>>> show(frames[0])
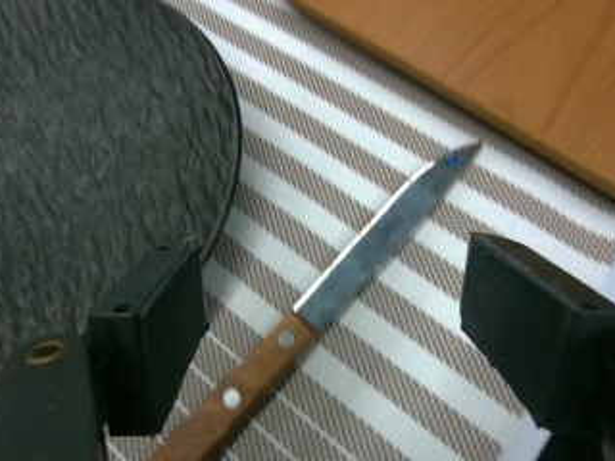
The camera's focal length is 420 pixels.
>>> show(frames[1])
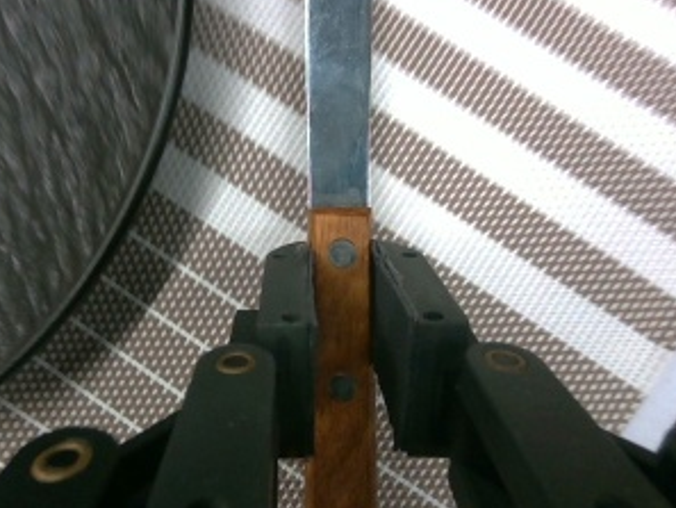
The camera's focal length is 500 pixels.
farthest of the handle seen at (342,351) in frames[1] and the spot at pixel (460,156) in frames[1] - the spot at pixel (460,156) in frames[1]
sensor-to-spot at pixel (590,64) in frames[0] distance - 20.1 cm
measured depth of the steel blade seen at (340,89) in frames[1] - 9.9 cm
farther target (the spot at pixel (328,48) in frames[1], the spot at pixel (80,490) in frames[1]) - the spot at pixel (328,48) in frames[1]
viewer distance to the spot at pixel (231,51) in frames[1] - 12.5 cm
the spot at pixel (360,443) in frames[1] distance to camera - 9.4 cm
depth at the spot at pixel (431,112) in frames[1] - 12.6 cm
